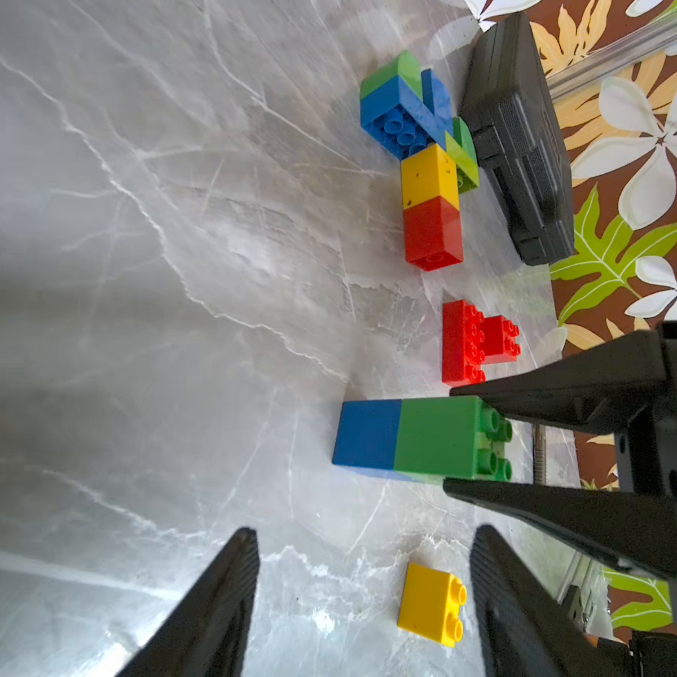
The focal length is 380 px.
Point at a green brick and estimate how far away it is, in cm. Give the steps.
Position in the image: (455, 433)
Endpoints: (396, 442), (512, 436)
Size in the image = √((512 - 396)² + (442 - 436)²) = 116 px
True size ≈ 5.0 cm
Depth = focal length × true size / size in the image = 380 × 5.0 / 116 = 16.4 cm
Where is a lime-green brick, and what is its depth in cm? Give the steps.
Position in the image: (403, 66)
Endpoints: (370, 75), (420, 75)
Size in the image = 420 - 370 = 50 px
True size ≈ 3.4 cm
Depth = focal length × true size / size in the image = 380 × 3.4 / 50 = 25.8 cm
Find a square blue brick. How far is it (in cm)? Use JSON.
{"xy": [436, 97], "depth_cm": 28.7}
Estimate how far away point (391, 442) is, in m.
0.176
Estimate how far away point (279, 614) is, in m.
0.159
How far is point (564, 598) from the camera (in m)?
0.477
